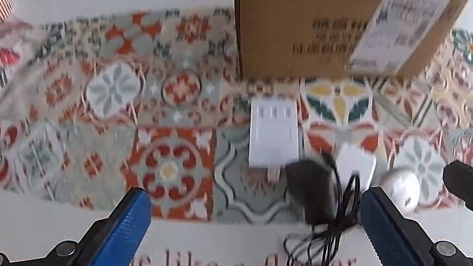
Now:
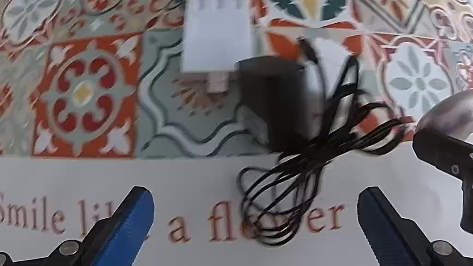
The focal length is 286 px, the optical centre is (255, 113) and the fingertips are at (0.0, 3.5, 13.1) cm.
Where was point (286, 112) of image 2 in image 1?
[316, 199]
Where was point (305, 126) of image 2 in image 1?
[331, 210]
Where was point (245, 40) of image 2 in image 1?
[294, 143]
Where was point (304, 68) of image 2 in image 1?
[328, 173]
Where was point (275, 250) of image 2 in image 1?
out of view
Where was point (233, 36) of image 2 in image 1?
[285, 140]
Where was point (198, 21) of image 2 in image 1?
[259, 127]
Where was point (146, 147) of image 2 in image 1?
[220, 214]
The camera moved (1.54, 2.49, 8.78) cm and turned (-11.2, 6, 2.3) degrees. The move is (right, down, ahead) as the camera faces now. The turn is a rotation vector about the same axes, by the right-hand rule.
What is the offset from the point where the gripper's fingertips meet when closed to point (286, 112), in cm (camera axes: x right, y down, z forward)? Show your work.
In image 1: (316, 199)
Lens distortion: too large to triangulate
Estimated depth ≈ 14.5 cm
Right of the camera = (x - centre x) * depth / focal length = (286 - 255) * 14.5 / 286 = 1.6 cm
Down from the camera = (y - centre y) * depth / focal length = (112 - 113) * 14.5 / 286 = -0.1 cm
From the fingertips = (right, down, depth) - fingertips = (1.6, -0.1, 14.5) - (0.0, 3.5, 13.1) = (1.6, -3.6, 1.4) cm
Would the fingertips close on that exact spot? no
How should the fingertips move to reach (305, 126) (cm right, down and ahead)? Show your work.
In image 1: (331, 210)
Lens distortion: too large to triangulate
Estimated depth ≈ 14.9 cm
Right of the camera = (x - centre x) * depth / focal length = (305 - 255) * 14.9 / 286 = 2.6 cm
Down from the camera = (y - centre y) * depth / focal length = (126 - 113) * 14.9 / 286 = 0.7 cm
From the fingertips = (right, down, depth) - fingertips = (2.6, 0.7, 14.9) - (0.0, 3.5, 13.1) = (2.6, -2.8, 1.8) cm
Would the fingertips close on that exact spot? no
